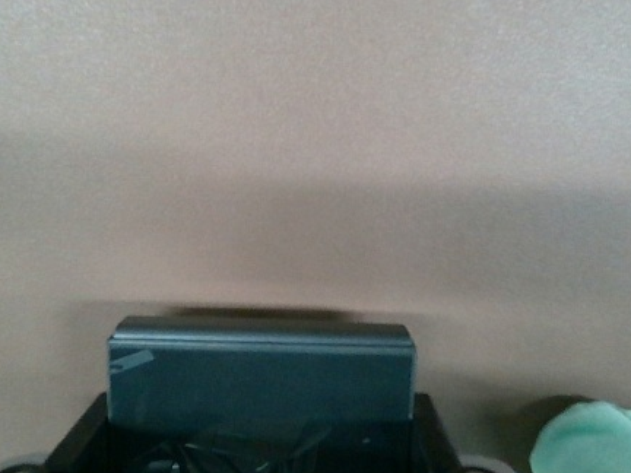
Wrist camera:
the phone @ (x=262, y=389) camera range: 13.3cm.
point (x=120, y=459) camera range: 13.5cm.
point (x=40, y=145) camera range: 14.9cm.
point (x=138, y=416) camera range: 13.3cm.
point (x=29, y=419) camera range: 16.6cm.
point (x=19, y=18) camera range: 14.1cm.
